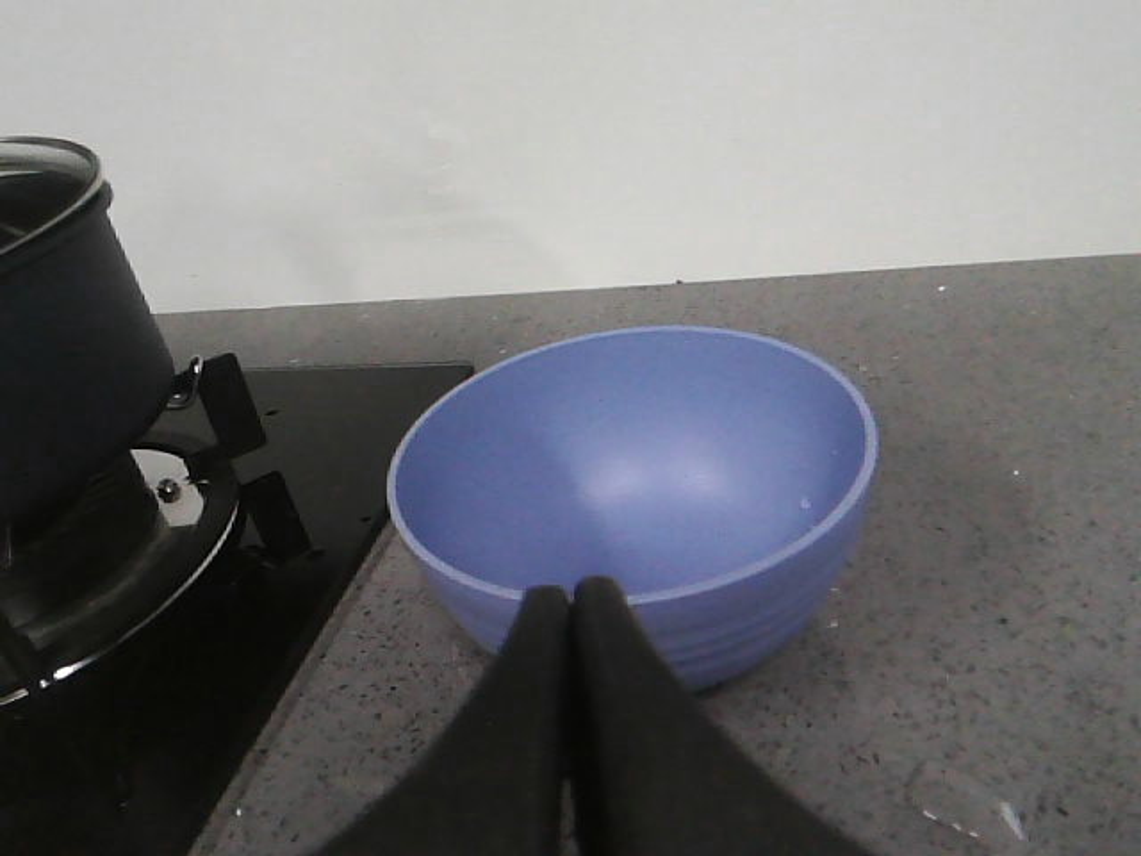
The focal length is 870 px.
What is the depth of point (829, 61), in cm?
47.4
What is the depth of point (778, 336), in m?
0.461
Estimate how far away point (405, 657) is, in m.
0.305
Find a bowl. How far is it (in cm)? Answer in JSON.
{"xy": [690, 464], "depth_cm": 33.3}
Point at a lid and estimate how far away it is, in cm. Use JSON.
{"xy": [49, 177], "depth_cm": 35.6}
